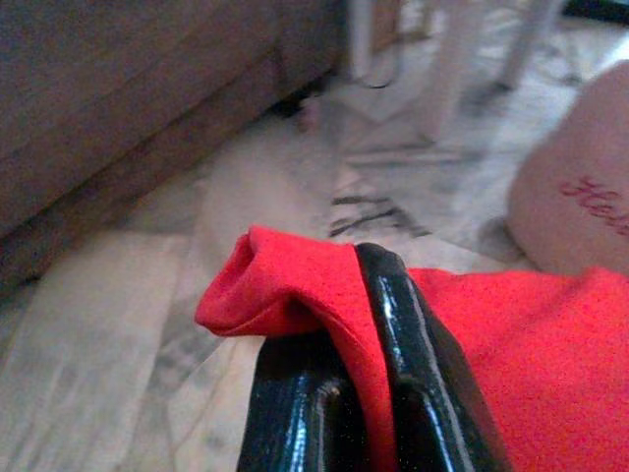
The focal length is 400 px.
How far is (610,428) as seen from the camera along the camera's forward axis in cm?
8.5

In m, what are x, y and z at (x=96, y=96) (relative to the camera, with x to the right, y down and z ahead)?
(-0.312, -0.197, 0.561)

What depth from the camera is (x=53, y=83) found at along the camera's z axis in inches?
20.65

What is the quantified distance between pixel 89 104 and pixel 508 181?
80.4cm

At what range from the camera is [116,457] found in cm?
64.3

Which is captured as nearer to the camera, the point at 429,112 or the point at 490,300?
the point at 490,300

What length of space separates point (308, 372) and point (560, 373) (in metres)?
0.071

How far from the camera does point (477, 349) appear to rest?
0.310ft

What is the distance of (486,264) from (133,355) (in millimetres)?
695

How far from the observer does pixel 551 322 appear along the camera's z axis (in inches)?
4.16

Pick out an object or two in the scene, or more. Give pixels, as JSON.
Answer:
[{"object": "pale marble floor", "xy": [109, 324]}]

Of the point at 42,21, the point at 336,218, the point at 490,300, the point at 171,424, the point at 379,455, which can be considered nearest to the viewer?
the point at 379,455

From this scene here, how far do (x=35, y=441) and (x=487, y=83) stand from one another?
1.209 meters

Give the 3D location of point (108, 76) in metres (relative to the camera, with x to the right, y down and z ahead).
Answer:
(-0.293, -0.225, 0.558)

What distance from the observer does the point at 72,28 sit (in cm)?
52.3

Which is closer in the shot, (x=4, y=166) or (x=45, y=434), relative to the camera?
(x=4, y=166)

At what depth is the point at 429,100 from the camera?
2.747 ft

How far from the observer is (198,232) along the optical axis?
0.839 m
